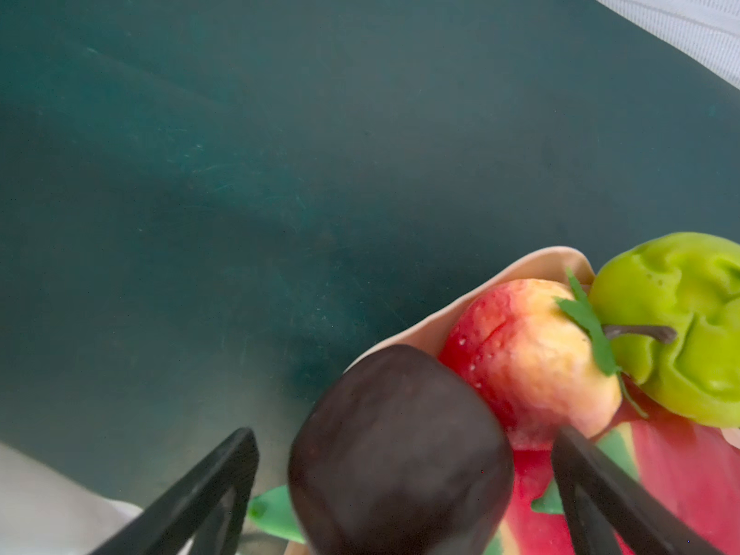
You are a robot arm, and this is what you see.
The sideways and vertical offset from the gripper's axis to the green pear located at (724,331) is 103 mm right and 27 mm up.
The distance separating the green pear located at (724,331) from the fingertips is 107 mm.
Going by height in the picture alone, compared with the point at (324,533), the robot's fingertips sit higher.
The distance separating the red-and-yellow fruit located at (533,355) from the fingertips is 49 mm.
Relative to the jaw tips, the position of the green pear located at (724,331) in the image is higher.
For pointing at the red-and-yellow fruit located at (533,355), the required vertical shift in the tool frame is up.
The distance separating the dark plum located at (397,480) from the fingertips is 22 mm.
